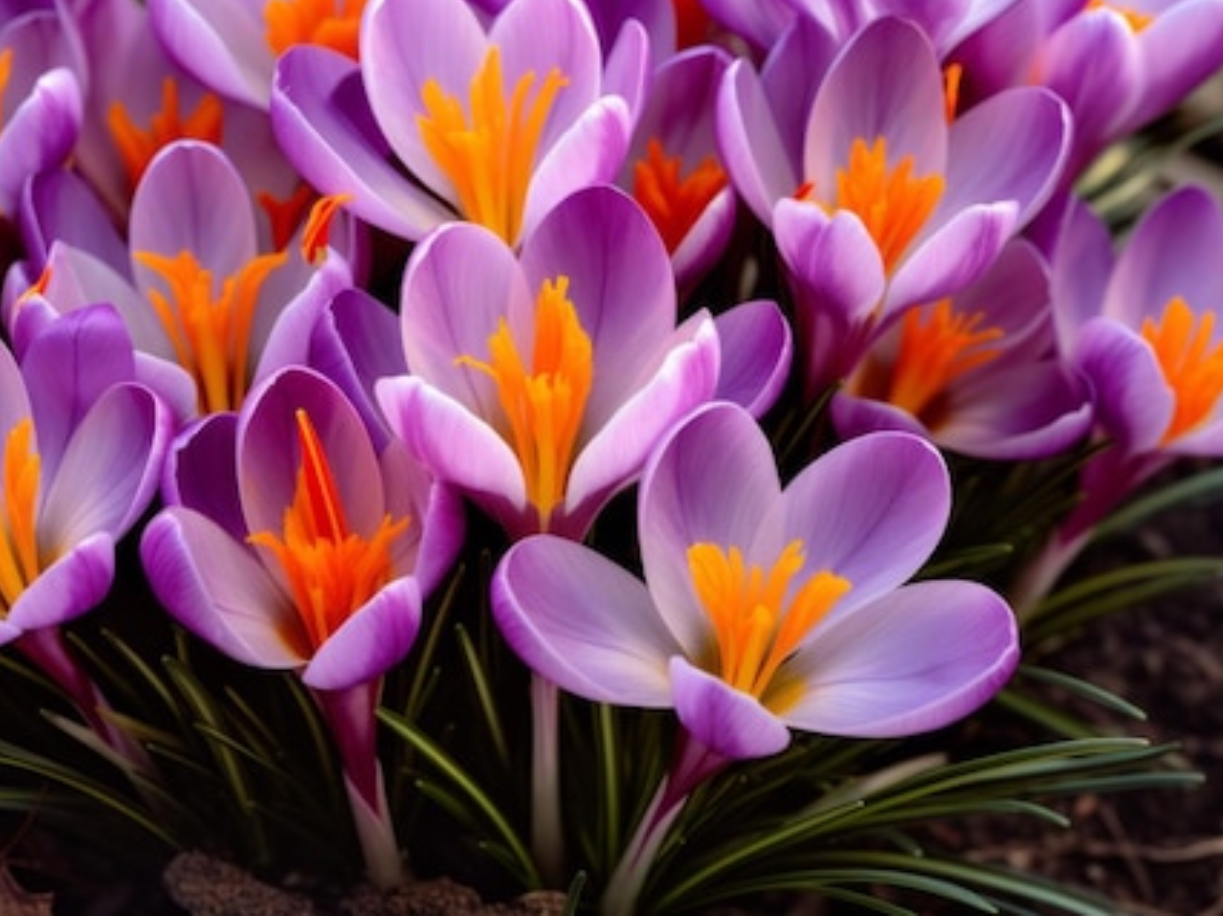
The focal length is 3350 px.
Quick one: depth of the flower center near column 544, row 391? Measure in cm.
That's 45.2 cm.
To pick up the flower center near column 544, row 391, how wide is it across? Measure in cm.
roughly 1.8 cm
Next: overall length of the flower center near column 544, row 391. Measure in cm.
I make the flower center near column 544, row 391 about 3.3 cm.
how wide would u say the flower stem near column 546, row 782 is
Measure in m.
0.004 m, roughly.
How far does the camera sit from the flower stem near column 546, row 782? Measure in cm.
It's roughly 49.5 cm from the lens.
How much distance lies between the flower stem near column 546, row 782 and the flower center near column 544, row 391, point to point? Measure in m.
It's about 0.073 m.
